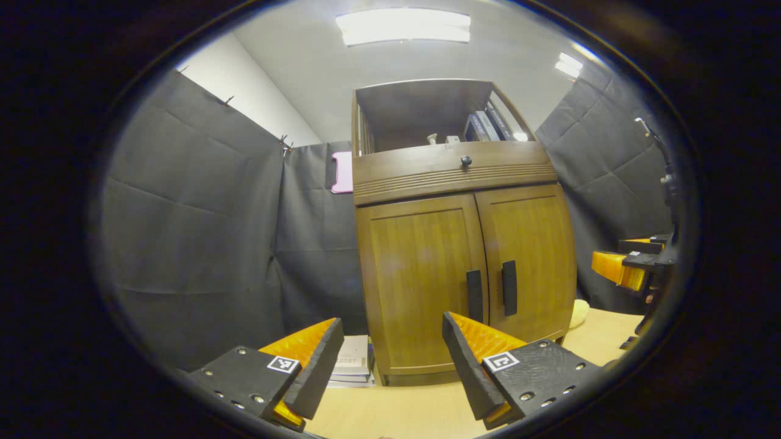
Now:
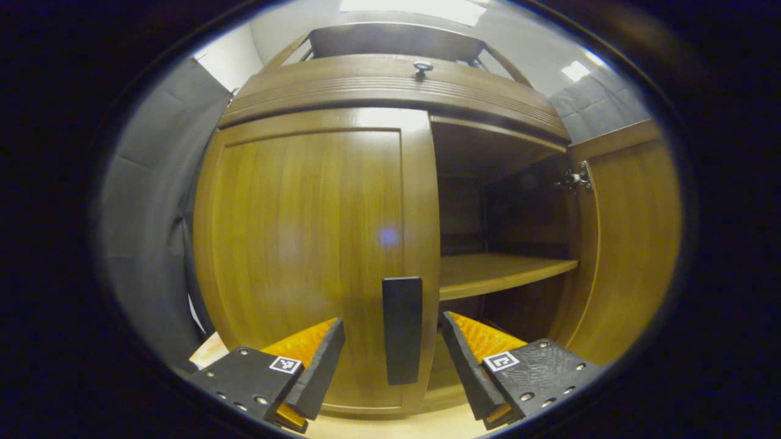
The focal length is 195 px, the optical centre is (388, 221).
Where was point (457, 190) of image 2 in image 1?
hidden
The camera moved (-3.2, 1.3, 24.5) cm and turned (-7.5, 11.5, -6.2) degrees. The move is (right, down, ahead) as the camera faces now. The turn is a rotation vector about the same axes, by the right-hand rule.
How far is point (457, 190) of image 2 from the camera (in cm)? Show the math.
Match in image 1: hidden, so can't triangulate
Depth: about 55.8 cm
